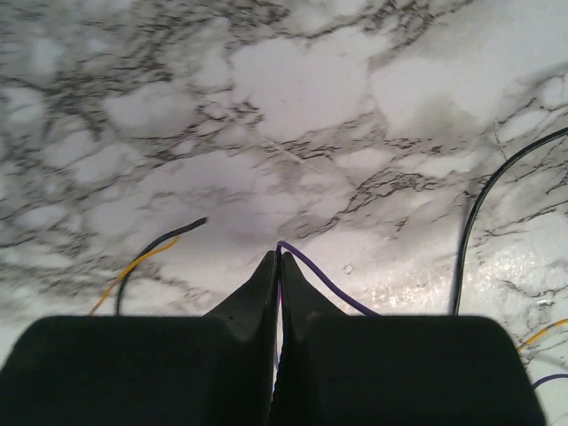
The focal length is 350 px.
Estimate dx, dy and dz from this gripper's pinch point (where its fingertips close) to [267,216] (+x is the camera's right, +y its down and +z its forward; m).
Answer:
(-0.001, -0.017, 0.011)

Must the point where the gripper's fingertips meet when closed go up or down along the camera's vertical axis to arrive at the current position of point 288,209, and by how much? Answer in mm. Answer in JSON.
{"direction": "up", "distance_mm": 20}

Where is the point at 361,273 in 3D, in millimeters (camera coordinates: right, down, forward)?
(37, 29, 167)

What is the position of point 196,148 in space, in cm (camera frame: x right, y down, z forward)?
(-3.8, -2.9, 15.3)

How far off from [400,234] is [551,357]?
0.347 feet

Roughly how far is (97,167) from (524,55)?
188 mm

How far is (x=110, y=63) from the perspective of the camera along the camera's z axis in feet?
0.47

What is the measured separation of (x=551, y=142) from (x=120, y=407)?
181 millimetres

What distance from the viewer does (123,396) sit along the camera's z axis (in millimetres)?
29

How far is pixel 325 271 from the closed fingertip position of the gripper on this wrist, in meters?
0.03

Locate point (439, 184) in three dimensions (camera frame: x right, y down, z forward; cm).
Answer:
(6.9, -1.3, 15.4)

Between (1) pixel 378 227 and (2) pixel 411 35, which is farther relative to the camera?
(1) pixel 378 227

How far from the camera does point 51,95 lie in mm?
149

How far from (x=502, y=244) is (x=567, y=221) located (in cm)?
3.0

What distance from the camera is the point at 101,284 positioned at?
174mm

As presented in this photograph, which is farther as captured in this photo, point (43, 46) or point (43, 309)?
point (43, 309)

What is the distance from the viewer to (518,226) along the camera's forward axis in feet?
0.52

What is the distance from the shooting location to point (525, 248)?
0.16 m

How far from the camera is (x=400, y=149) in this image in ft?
0.49

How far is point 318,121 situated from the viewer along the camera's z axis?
14.8 centimetres

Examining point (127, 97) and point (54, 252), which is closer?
point (127, 97)

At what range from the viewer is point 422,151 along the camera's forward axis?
0.15m

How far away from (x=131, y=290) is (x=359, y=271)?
0.11 metres

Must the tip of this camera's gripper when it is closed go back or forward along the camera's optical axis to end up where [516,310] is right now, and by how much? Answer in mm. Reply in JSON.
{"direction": "forward", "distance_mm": 20}
